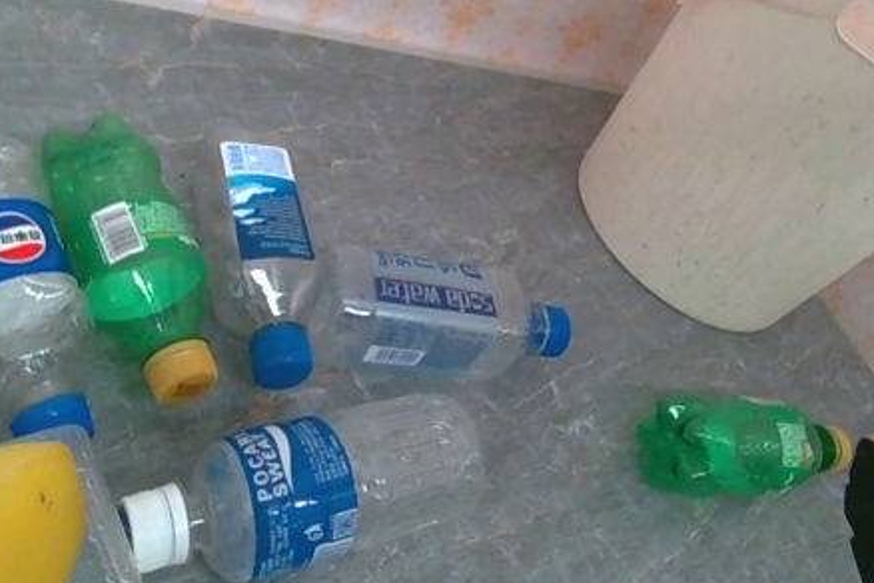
Would a gripper starting at the right edge of the image have more or less risk of hitting the Pepsi bottle near (0, 282) than one at the left edge?
Less.
If the blue label near (296, 466) were dragged vertically to the bottom of the photo, would the bottom-left quarter contain it?
Yes.
On a round trip from its current spot to the green bottle near (136, 262) and back, does the gripper's outbound leg head left in the camera view?
Yes.
If this photo were flipped upside down, would the blue label near (296, 466) appear above the green bottle near (136, 262)?
Yes.
If the green bottle near (136, 262) and the Pepsi bottle near (0, 282) are sorted by x with reverse=False, which ends up last, the green bottle near (136, 262) or the Pepsi bottle near (0, 282)?
The green bottle.
Taking the top-left corner as the origin, which would have the maximum y pixel coordinate, the blue label near (296, 466) or the green bottle near (136, 262)?
The blue label.
